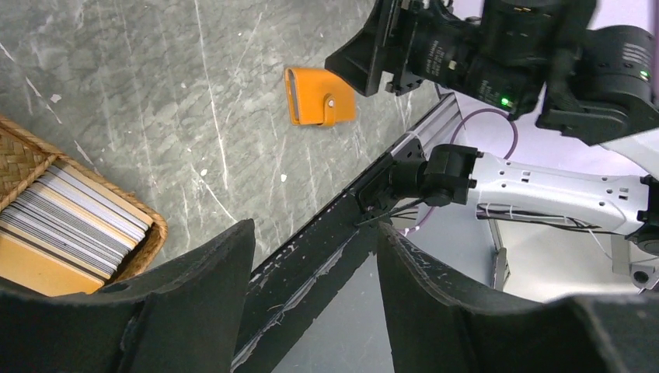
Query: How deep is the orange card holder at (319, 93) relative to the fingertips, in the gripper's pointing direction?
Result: Roughly 303 millimeters ahead of the tips.
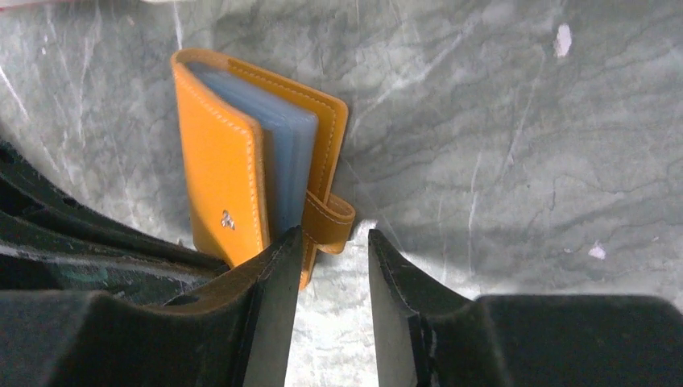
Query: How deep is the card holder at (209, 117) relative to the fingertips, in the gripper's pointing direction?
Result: Roughly 14 millimeters ahead of the tips.
